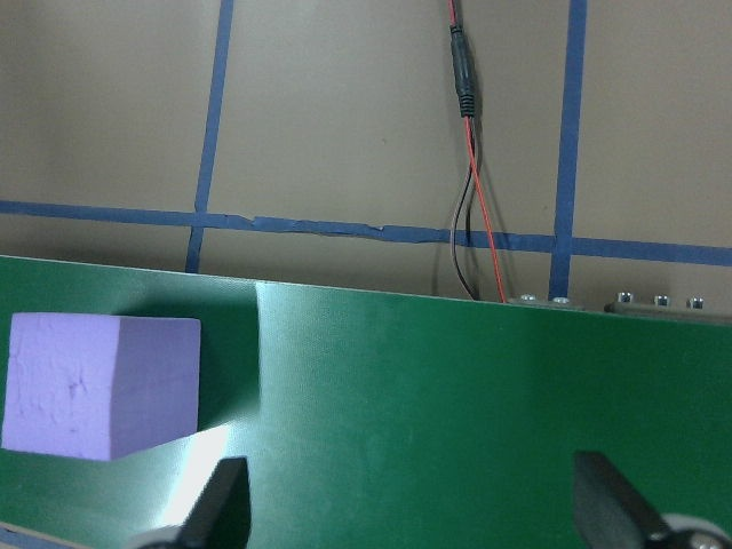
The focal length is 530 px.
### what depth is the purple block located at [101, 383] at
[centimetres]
22.1 cm

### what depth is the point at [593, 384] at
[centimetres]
22.5 cm

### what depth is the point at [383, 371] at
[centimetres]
24.9 cm

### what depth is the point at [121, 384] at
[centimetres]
22.5 cm

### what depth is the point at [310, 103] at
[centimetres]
35.3 cm

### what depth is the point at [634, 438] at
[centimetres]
22.0 cm

